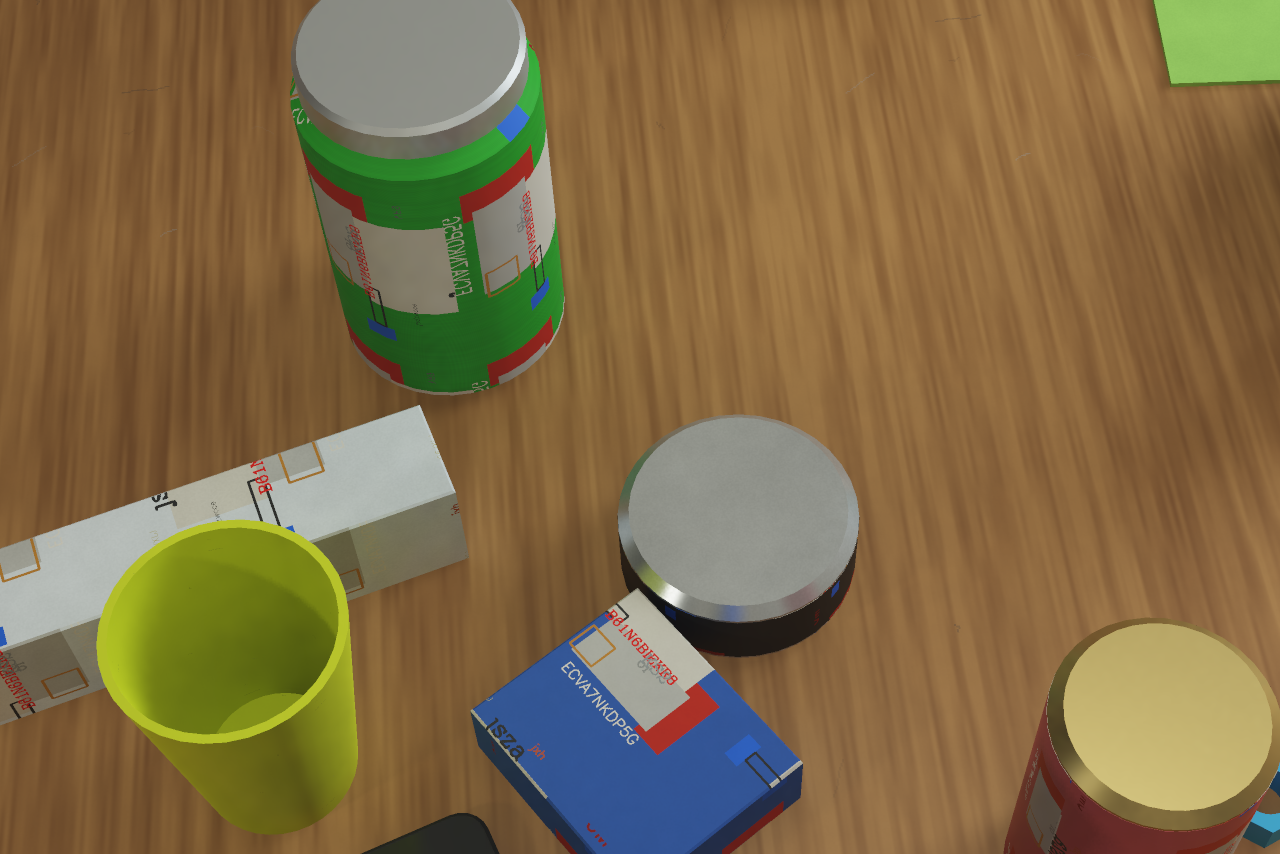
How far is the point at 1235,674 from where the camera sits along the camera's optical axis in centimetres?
59.3

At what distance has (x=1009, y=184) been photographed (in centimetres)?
85.2

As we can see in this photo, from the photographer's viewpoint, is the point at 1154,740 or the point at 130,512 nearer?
the point at 1154,740

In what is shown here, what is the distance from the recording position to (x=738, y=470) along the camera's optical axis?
73.9 centimetres

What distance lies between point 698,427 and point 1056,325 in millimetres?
159

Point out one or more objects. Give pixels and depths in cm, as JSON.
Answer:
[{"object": "cup", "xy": [236, 666], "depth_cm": 71.4}, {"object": "jar", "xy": [431, 185], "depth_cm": 69.4}]

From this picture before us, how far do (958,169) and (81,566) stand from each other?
0.385 metres

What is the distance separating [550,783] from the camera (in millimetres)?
682

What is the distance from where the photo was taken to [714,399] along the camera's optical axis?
31.44 inches

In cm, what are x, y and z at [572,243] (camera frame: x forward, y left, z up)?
(84.3, 2.7, 7.4)

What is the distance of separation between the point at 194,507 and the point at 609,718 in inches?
6.42

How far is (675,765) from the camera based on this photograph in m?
0.684

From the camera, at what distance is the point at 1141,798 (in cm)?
57.4

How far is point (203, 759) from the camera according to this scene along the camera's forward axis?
0.634 m

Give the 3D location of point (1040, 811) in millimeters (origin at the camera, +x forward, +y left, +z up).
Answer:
(618, -119, -114)

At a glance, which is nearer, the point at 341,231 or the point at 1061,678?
the point at 1061,678

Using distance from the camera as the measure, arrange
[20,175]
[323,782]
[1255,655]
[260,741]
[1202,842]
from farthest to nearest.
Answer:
[20,175] > [1255,655] > [323,782] > [260,741] > [1202,842]
